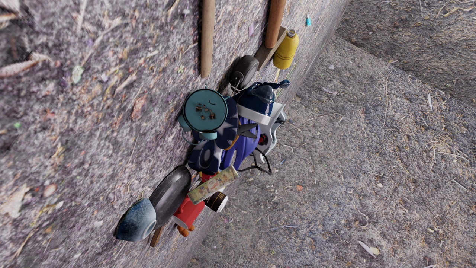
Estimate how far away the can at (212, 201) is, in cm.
125.3
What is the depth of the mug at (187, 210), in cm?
113.0
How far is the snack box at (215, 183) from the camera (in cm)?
98.7
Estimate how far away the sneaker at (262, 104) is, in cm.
92.5
